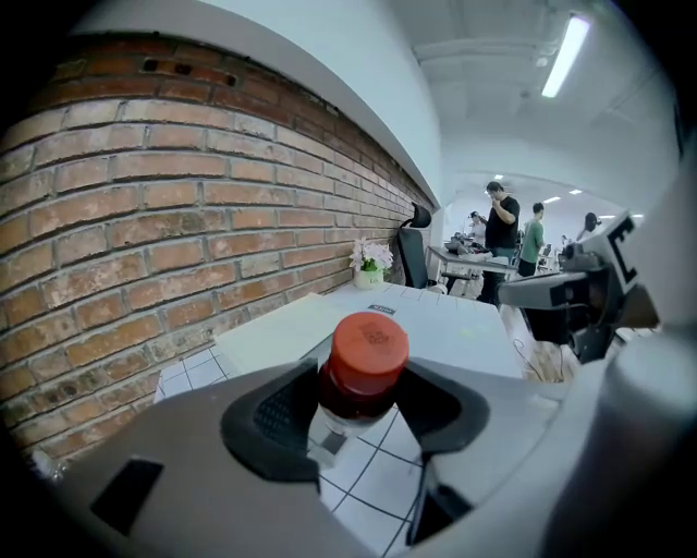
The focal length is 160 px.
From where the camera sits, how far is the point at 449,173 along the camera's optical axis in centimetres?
227.3

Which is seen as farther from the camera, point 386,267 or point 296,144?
point 386,267

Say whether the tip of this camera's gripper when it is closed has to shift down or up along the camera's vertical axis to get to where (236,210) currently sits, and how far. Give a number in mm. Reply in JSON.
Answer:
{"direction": "up", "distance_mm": 207}

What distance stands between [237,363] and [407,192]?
1498 millimetres

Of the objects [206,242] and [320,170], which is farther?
[320,170]

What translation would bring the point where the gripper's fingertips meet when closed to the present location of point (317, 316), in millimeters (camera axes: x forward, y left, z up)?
(213, 75, -22)

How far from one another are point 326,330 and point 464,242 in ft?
6.89

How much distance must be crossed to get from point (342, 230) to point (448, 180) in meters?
2.83

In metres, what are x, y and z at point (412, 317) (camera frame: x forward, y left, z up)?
(0.462, -0.182, -0.114)

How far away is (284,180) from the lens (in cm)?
39.1

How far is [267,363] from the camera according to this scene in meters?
0.20

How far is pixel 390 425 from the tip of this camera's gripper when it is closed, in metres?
0.17

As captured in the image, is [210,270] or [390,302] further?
[390,302]

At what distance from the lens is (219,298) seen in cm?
31.4

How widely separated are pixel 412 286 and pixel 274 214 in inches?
36.95

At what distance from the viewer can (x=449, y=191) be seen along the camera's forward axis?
240.6cm

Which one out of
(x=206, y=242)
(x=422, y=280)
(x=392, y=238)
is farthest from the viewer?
(x=422, y=280)

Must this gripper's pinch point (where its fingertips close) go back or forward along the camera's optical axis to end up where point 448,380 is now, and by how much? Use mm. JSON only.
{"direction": "back", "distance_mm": 53}

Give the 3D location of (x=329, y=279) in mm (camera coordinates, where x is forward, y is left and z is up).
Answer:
(629, 81, -2)

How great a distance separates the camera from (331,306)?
362mm

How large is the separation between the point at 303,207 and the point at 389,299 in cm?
42.2

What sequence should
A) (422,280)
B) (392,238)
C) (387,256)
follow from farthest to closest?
(422,280) → (392,238) → (387,256)

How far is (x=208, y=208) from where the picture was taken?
0.26 m

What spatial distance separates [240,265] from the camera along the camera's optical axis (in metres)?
0.34

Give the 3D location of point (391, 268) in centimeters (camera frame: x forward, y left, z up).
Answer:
(118.5, -30.1, 7.7)

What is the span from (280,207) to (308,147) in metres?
0.23

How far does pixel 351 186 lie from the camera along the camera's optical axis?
0.64m
